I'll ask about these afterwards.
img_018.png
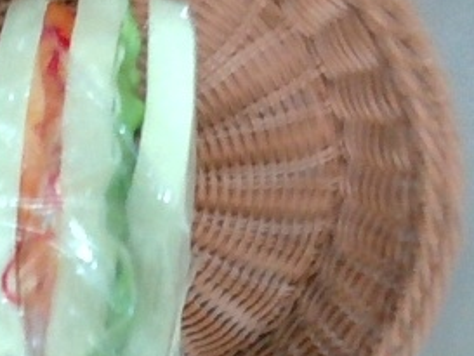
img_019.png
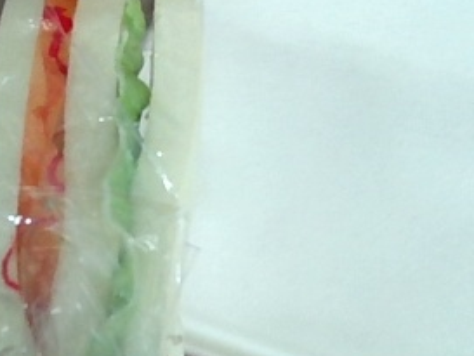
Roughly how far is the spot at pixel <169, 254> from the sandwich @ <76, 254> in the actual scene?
1.8 cm
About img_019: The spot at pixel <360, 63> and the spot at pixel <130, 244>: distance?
21.3 cm
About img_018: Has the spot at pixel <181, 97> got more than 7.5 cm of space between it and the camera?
yes
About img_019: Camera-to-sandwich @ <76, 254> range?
12.2 cm
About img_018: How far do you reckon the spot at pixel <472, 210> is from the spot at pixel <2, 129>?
23.2 cm
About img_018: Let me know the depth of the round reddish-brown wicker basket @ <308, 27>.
26.0 cm
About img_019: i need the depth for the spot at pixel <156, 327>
12.5 cm
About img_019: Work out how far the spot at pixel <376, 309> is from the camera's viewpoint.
36.9 cm
